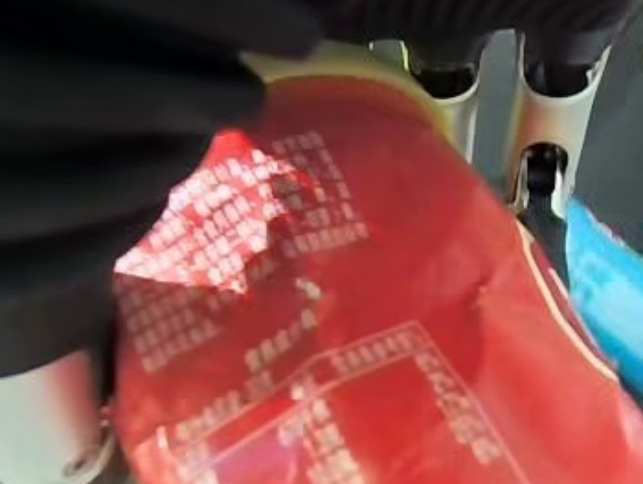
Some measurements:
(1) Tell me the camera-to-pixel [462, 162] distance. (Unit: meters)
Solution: It's 0.099 m away.
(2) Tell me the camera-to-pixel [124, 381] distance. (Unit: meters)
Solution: It's 0.085 m away.
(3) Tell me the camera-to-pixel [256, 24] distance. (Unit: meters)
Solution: It's 0.059 m away.
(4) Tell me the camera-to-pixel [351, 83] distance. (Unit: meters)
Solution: It's 0.111 m away.
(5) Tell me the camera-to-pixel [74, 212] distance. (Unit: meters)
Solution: It's 0.061 m away.
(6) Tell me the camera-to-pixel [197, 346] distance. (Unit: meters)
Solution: It's 0.084 m away.
